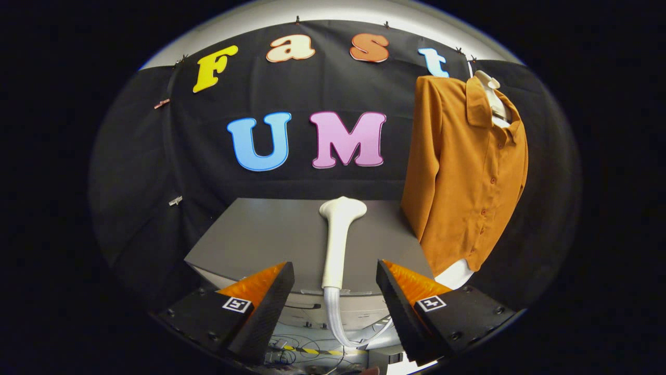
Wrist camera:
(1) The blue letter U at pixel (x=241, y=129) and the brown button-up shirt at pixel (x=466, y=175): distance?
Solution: It's about 859mm.
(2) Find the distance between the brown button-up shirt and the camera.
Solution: 285mm.
